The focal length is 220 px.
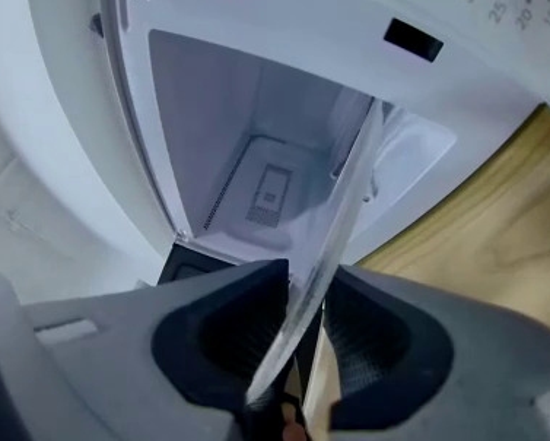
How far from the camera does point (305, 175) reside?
426 mm

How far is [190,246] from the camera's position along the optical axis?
327mm

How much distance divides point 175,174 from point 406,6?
0.199 m

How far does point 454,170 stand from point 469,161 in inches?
0.42

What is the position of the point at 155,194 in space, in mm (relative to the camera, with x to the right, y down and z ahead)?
(-124, -21, 221)

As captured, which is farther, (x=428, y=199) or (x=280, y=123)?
(x=280, y=123)

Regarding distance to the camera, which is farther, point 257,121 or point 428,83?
point 257,121

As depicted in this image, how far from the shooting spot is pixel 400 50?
6.0 cm

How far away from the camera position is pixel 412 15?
47mm

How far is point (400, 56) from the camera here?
62mm

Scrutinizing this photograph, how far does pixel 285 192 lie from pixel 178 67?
1.028 feet

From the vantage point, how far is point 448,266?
0.466 feet

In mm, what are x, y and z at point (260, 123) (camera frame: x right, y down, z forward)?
(-34, -192, 415)

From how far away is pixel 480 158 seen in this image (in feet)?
0.310

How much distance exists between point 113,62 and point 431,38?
167 millimetres

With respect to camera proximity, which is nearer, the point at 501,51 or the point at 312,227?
the point at 501,51

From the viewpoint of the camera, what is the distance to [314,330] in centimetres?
32.0
